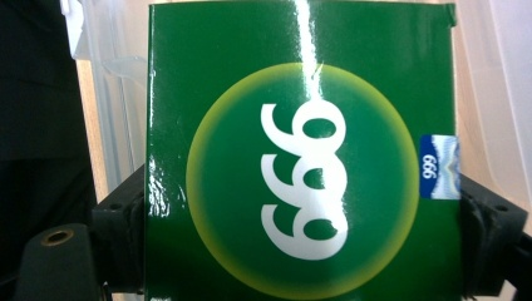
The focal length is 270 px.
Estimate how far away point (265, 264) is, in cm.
6.2
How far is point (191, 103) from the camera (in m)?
0.064
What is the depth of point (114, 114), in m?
0.190
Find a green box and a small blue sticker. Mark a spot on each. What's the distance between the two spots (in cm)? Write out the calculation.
Green box: pixel (301, 176), depth ~ 6.3 cm
Small blue sticker: pixel (441, 149), depth ~ 6.3 cm
Difference across the image ~ 3.3 cm
Depth difference = 6.3 - 6.3 = 0.0 cm
Total distance = sqrt(difference across the image**2 + depth difference**2) = sqrt(3.3**2 + 0.0**2) = 3.3 cm
